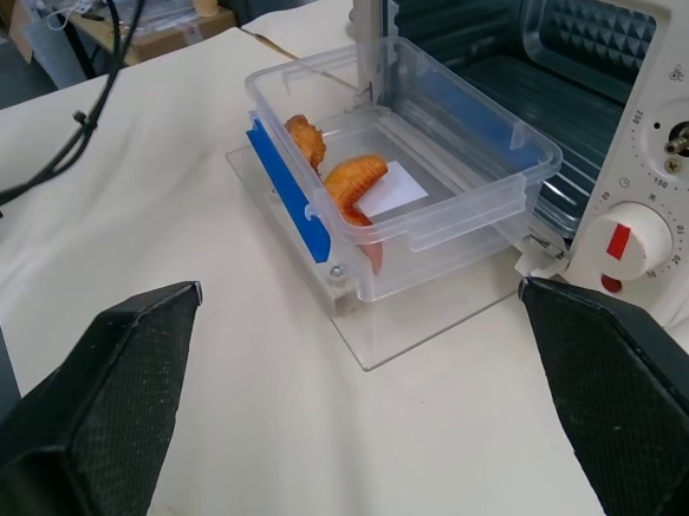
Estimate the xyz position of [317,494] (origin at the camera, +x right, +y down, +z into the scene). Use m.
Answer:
(-0.014, 0.118, 0.232)

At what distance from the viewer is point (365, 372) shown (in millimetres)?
277

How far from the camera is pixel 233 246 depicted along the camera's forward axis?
1.192 ft

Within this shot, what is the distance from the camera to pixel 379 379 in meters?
0.273

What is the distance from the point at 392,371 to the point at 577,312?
0.663ft

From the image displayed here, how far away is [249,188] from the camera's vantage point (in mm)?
411

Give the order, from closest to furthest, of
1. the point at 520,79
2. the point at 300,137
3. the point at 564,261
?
1. the point at 564,261
2. the point at 300,137
3. the point at 520,79

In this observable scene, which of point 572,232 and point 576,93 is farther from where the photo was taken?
point 576,93

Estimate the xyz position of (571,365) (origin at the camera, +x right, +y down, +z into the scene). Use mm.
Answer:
(40, 19, 83)

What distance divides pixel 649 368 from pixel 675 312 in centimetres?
22.7

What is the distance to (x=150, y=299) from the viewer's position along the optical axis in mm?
82

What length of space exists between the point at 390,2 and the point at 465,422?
0.319 meters

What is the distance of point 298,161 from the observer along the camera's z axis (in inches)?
10.73

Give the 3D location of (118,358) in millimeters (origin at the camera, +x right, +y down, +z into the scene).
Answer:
(-32, 14, 66)

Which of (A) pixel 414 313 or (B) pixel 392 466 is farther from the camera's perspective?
(A) pixel 414 313

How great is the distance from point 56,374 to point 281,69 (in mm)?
351

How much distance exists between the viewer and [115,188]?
431 millimetres

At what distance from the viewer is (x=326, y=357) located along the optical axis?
0.287m

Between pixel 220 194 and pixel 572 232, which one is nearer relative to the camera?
pixel 572 232

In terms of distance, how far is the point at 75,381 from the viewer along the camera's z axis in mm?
62

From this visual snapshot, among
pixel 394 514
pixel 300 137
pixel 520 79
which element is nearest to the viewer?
pixel 394 514

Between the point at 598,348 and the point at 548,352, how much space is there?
18 mm

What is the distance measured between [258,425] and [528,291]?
202mm
